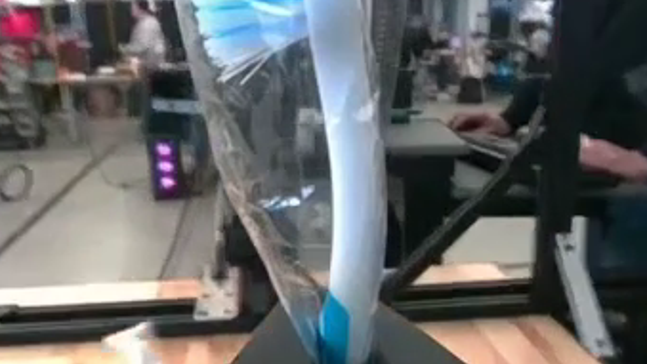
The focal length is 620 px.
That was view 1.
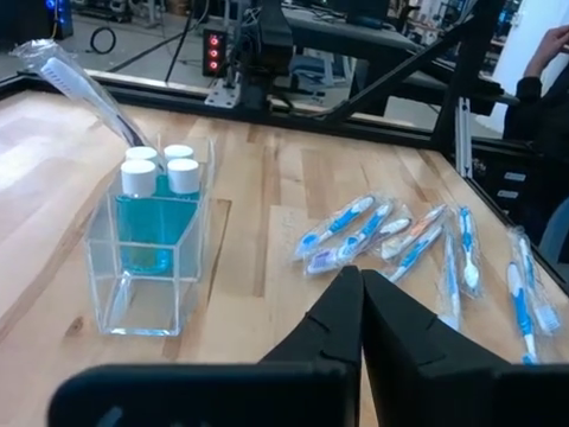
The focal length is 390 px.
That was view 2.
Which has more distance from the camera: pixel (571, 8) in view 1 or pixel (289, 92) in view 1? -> pixel (571, 8) in view 1
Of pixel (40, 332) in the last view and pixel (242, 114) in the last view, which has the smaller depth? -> pixel (40, 332) in the last view
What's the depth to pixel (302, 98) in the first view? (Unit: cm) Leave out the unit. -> 9.5
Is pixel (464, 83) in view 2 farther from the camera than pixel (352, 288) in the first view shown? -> yes
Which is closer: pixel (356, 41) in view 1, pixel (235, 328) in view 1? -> pixel (356, 41) in view 1
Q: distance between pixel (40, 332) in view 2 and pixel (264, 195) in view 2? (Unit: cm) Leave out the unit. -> 26.4
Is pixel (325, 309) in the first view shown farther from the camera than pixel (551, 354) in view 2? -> no
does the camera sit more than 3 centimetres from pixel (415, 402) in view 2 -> yes
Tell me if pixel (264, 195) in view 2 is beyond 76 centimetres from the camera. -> no
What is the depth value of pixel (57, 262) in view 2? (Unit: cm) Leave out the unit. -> 30.6
